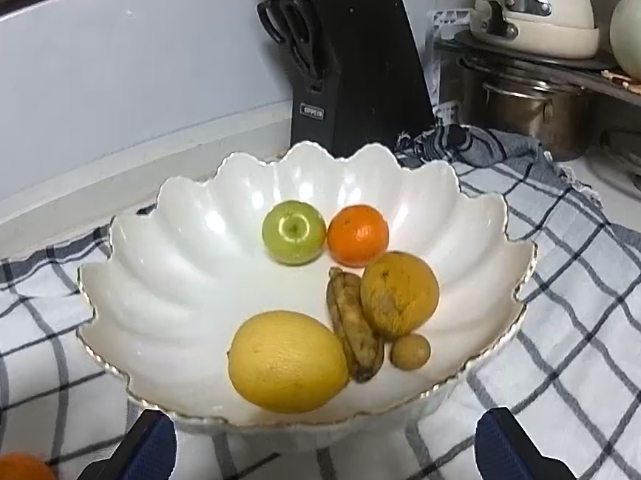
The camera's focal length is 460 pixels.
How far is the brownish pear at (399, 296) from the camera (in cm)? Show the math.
Real span ≈ 4.7 cm
Endpoints: (371, 263), (423, 324)
Apparent span = sqrt((423 - 371)^2 + (324 - 263)^2) = 80 px
Depth = focal length * real span / apparent span = 460 * 4.7 / 80 = 27.0 cm
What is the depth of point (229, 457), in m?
0.237
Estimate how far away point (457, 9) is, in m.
0.525
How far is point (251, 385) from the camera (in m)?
0.227
